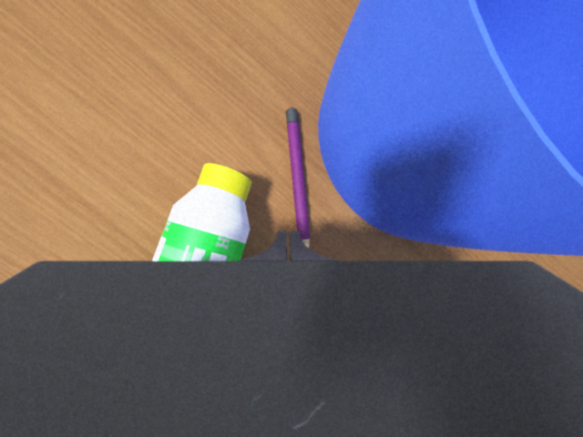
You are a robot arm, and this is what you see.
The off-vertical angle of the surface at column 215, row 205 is 62°.
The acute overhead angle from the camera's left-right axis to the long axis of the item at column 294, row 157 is 84°.
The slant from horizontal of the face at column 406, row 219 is 86°.
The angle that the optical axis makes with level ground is 76°.
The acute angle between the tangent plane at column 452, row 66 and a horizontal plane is 90°.
